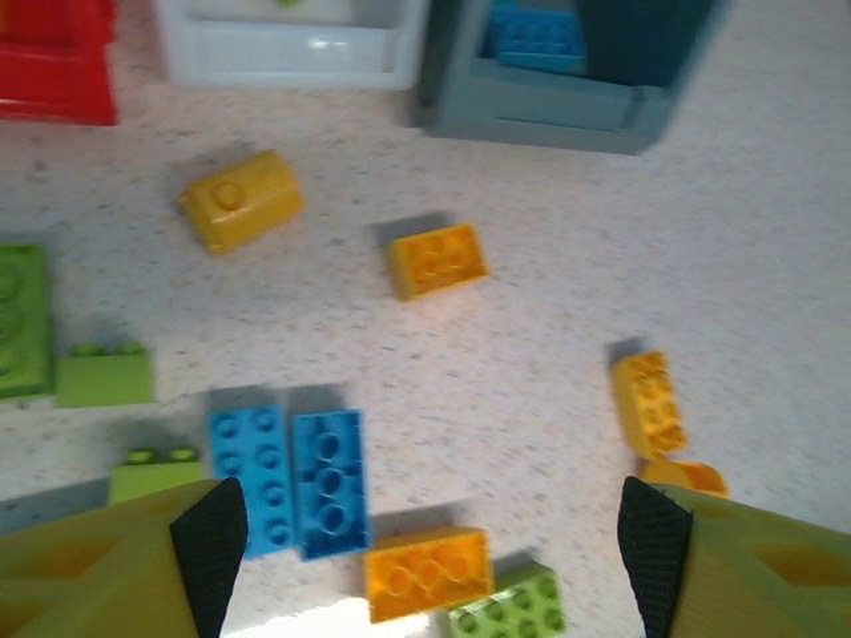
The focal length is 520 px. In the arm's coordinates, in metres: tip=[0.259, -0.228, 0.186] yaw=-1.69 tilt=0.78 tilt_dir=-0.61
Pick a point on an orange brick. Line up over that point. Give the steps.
Orange brick: at (426, 576)
Spot straight below the gripper: (287, 456)
Offset right in the image ≈ 0.068 m
Offset up in the image ≈ -0.058 m
Image right, in the arm's axes = (cos(yaw), sin(yaw)) = (cos(-1.69), sin(-1.69)) = (-0.119, -0.993)
Image up, in the arm's axes = (-sin(yaw), cos(yaw)) = (0.993, -0.119)
Move = offset right · image right + offset up · image up = 0.068 · (-0.119, -0.993) + (-0.058) · (0.993, -0.119) = (-0.066, -0.061) m
New position = tip + move = (0.259, -0.228) + (-0.066, -0.061) = (0.193, -0.289) m
Length of the move = √((-0.066)² + (-0.061)²) = 0.090 m
Lined up to begin with (within 0.02 m)? 0.090 ≥ 0.02, so no
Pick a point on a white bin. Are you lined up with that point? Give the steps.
White bin: at (286, 51)
Spot straight below the gripper: (287, 456)
Offset right in the image ≈ -0.015 m
Offset up in the image ≈ 0.184 m
Image right, in the arm's axes = (cos(yaw), sin(yaw)) = (cos(-1.69), sin(-1.69)) = (-0.119, -0.993)
Image up, in the arm's axes = (-sin(yaw), cos(yaw)) = (0.993, -0.119)
Move = offset right · image right + offset up · image up = -0.015 · (-0.119, -0.993) + 0.184 · (0.993, -0.119) = (0.184, -0.007) m
New position = tip + move = (0.259, -0.228) + (0.184, -0.007) = (0.443, -0.235) m
Length of the move = √(0.184² + (-0.007)²) = 0.184 m
Lined up (within 0.02 m)? 0.184 ≥ 0.02, so no
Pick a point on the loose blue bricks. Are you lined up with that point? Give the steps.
Loose blue bricks: at (330, 483)
Spot straight below the gripper: (287, 456)
Offset right in the image ≈ 0.020 m
Offset up in the image ≈ -0.013 m
Image right, in the arm's axes = (cos(yaw), sin(yaw)) = (cos(-1.69), sin(-1.69)) = (-0.119, -0.993)
Image up, in the arm's axes = (-sin(yaw), cos(yaw)) = (0.993, -0.119)
Move = offset right · image right + offset up · image up = 0.020 · (-0.119, -0.993) + (-0.013) · (0.993, -0.119) = (-0.015, -0.018) m
New position = tip + move = (0.259, -0.228) + (-0.015, -0.018) = (0.244, -0.246) m
Length of the move = √((-0.015)² + (-0.018)²) = 0.023 m
Lined up (within 0.02 m)? 0.023 ≥ 0.02, so no
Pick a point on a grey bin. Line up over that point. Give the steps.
Grey bin: at (545, 108)
Spot straight below the gripper: (287, 456)
Offset right in the image ≈ 0.120 m
Offset up in the image ≈ 0.182 m
Image right, in the arm's axes = (cos(yaw), sin(yaw)) = (cos(-1.69), sin(-1.69)) = (-0.119, -0.993)
Image up, in the arm's axes = (-sin(yaw), cos(yaw)) = (0.993, -0.119)
Move = offset right · image right + offset up · image up = 0.120 · (-0.119, -0.993) + 0.182 · (0.993, -0.119) = (0.166, -0.141) m
New position = tip + move = (0.259, -0.228) + (0.166, -0.141) = (0.425, -0.369) m
Length of the move = √(0.166² + (-0.141)²) = 0.218 m
Lined up to begin with (within 0.02 m)? 0.218 ≥ 0.02, so no
